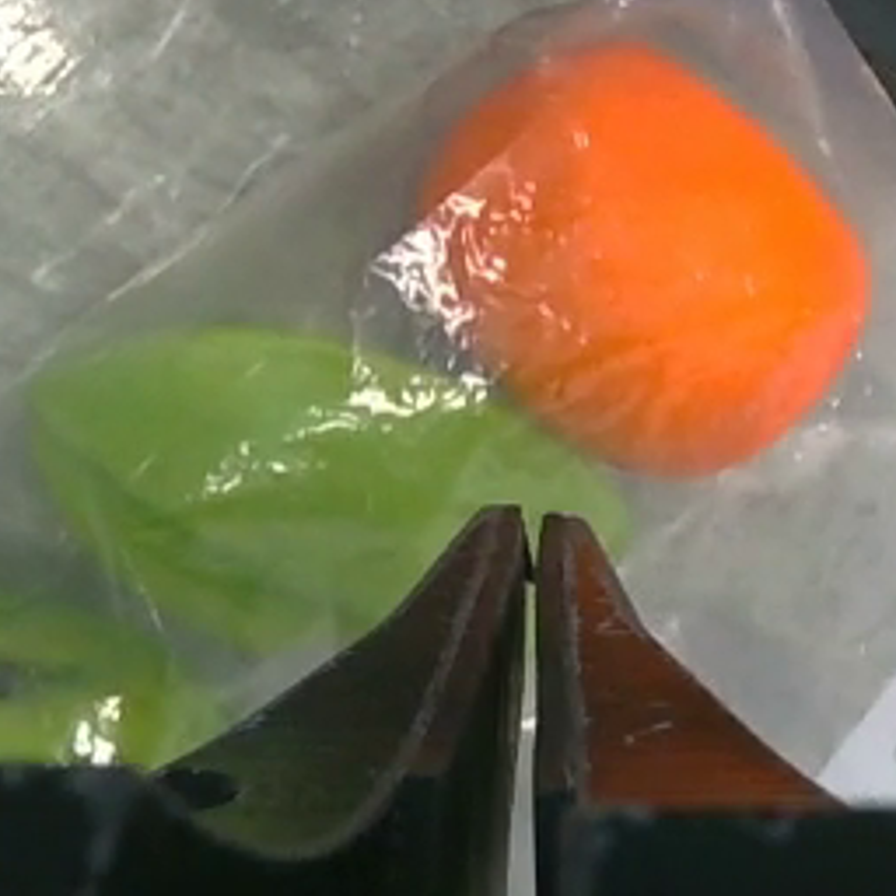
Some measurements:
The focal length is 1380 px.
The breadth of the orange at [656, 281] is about 3 inches.
